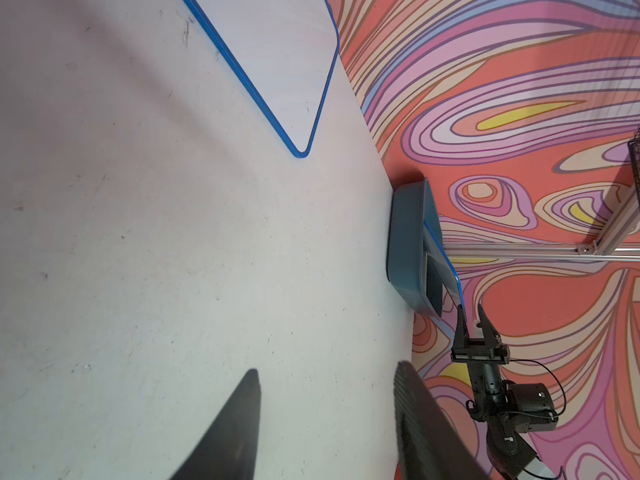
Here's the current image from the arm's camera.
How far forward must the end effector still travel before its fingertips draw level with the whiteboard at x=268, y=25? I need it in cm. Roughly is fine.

25 cm in the pointing direction.

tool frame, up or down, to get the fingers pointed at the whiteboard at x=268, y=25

Go up.

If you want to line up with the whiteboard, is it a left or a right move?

Pretty sure it's left.

